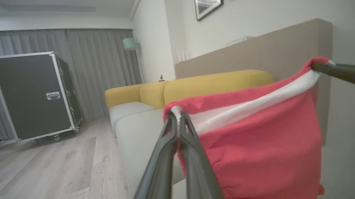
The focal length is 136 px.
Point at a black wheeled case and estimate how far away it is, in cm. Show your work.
Location: (36, 94)
Edges: (37, 52), (42, 137)
Size in pixels = √((42 − 37)² + (137 − 52)²) = 85 px
Actual size ≈ 116.5 cm
Distance = focal length × actual size ÷ size in pixels = 136 × 116.5 ÷ 85 = 186.4 cm
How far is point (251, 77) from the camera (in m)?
0.73
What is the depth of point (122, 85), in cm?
329.9
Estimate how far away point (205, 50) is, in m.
1.68
